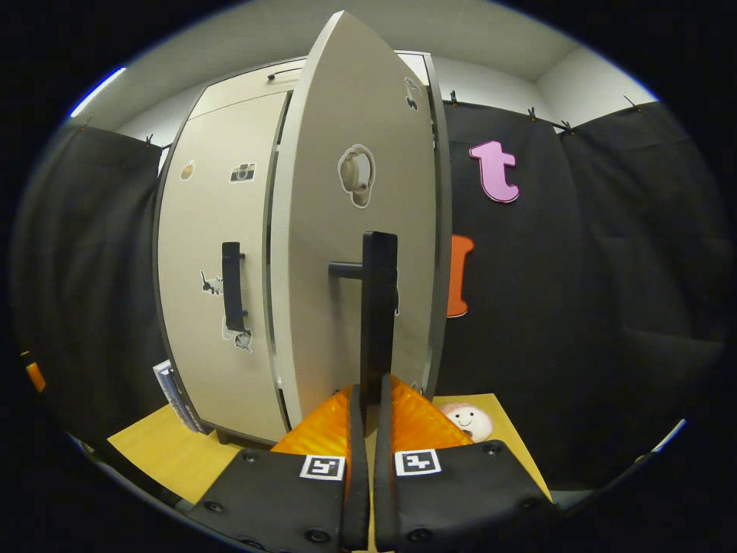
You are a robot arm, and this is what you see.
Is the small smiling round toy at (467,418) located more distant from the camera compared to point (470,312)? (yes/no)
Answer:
No
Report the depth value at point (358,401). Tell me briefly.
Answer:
Its depth is about 11.0cm.
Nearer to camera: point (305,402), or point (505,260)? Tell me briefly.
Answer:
It looks like point (305,402) is nearer.
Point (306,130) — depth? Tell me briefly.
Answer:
Looks like 10.8cm.
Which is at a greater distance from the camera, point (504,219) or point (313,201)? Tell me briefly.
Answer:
Point (504,219) is further away.
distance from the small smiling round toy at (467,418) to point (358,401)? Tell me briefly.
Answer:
32.3cm or so.
